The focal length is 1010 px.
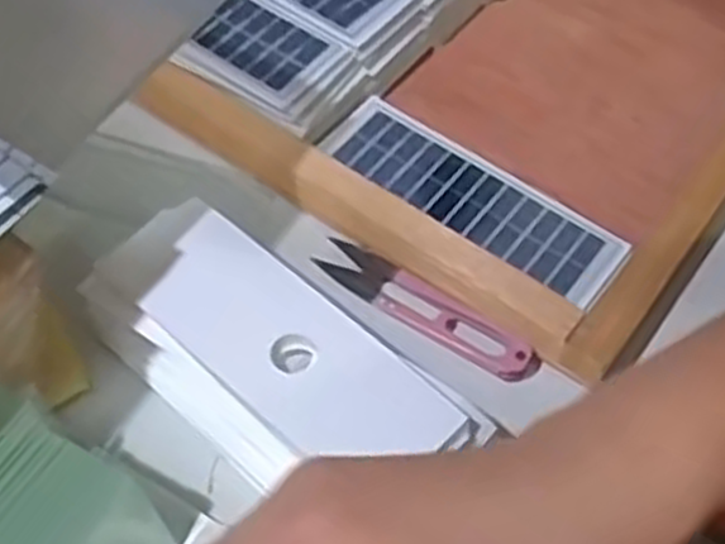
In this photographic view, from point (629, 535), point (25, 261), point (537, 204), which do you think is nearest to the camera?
point (629, 535)

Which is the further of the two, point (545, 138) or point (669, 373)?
point (545, 138)

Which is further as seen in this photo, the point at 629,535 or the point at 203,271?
the point at 203,271

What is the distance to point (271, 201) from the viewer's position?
1.532 ft

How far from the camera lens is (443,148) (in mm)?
477

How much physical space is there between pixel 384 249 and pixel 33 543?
0.611ft

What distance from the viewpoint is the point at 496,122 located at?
1.672ft

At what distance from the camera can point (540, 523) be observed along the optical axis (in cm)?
23.9

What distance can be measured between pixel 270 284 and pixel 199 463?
0.075m

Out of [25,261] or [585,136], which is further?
[585,136]

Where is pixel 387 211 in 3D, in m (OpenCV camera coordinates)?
(0.011, -0.026, 0.440)

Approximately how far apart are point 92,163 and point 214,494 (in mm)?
171

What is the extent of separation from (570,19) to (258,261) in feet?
0.865

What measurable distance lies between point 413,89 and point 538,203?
0.318 ft

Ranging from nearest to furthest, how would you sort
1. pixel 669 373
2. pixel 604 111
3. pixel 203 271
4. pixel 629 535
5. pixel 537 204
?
pixel 629 535 → pixel 669 373 → pixel 203 271 → pixel 537 204 → pixel 604 111

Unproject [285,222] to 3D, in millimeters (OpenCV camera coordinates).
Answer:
(-35, -23, 459)

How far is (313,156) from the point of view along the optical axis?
17.92 inches

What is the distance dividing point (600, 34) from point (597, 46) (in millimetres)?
10

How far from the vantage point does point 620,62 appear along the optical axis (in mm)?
536

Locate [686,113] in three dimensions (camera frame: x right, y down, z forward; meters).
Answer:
(0.163, -0.080, 0.509)

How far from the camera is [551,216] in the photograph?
46.1cm

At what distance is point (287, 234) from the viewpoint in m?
0.454

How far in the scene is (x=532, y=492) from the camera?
0.804ft
